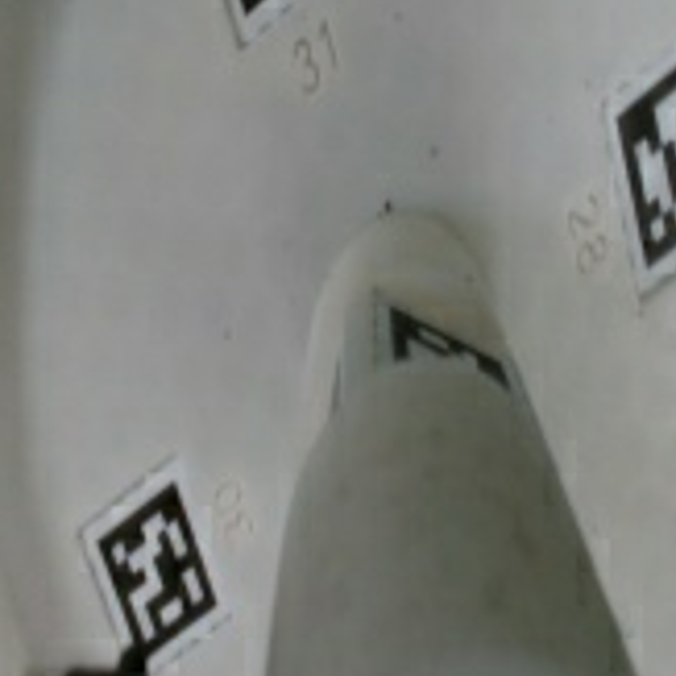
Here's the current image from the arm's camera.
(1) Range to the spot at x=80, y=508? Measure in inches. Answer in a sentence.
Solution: From the viewpoint of this photo, the spot at x=80, y=508 is 6.0 inches away.
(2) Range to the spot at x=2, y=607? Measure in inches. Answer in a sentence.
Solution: From the viewpoint of this photo, the spot at x=2, y=607 is 6.0 inches away.
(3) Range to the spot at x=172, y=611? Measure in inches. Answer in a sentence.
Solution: From the viewpoint of this photo, the spot at x=172, y=611 is 6.1 inches away.
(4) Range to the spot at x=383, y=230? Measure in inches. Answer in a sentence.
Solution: From the viewpoint of this photo, the spot at x=383, y=230 is 5.3 inches away.
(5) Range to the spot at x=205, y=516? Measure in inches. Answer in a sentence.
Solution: From the viewpoint of this photo, the spot at x=205, y=516 is 5.9 inches away.
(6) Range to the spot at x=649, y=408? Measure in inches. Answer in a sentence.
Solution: From the viewpoint of this photo, the spot at x=649, y=408 is 5.5 inches away.
